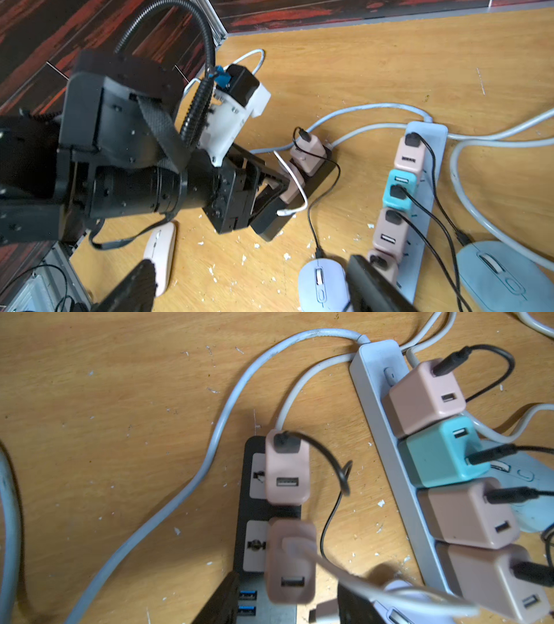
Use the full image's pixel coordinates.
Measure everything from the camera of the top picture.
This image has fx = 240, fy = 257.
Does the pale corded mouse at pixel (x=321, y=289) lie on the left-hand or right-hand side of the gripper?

That's right.

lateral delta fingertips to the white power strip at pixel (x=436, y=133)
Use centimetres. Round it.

Looks like 24 cm to the right.

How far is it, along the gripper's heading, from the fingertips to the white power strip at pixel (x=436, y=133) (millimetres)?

215 mm along the approach axis.

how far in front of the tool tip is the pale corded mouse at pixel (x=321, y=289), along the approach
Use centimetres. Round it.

11 cm or so.

